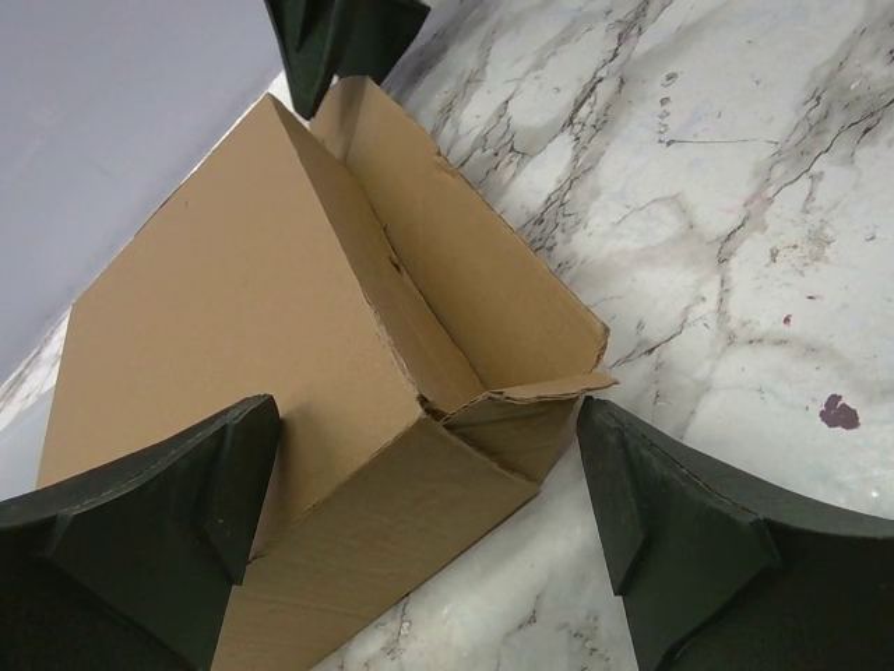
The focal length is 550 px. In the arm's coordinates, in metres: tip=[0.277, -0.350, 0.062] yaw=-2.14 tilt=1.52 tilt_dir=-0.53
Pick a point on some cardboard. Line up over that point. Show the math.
Cardboard: pixel (345, 283)
Where the gripper would land: (426, 411)
Error right in the image: about -0.016 m
Error up in the image: about 0.038 m
Image right, in the arm's axes = (cos(yaw), sin(yaw)) = (cos(-2.14), sin(-2.14)) = (-0.539, -0.842)
Image up, in the arm's axes = (-sin(yaw), cos(yaw)) = (0.842, -0.539)
Move = error right * image right + error up * image up = -0.016 * (-0.539, -0.842) + 0.038 * (0.842, -0.539) = (0.041, -0.007) m
Target = tip + move = (0.277, -0.350) + (0.041, -0.007) = (0.318, -0.357) m
Length of the move = sqrt(0.041^2 + (-0.007)^2) = 0.042 m
Already lined up (within 0.02 m)? 0.042 >= 0.02, so no
